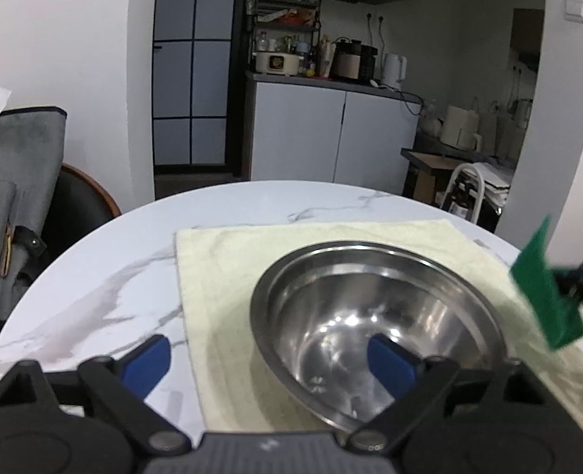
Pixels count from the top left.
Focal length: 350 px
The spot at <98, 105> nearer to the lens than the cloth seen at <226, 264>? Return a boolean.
false

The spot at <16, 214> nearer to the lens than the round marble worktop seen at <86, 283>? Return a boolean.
false

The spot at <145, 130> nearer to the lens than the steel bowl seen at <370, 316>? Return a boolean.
false

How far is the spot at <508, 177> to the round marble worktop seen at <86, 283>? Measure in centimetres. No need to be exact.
136 cm

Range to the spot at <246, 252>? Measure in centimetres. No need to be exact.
31 cm

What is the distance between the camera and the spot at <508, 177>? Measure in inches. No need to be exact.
44 in

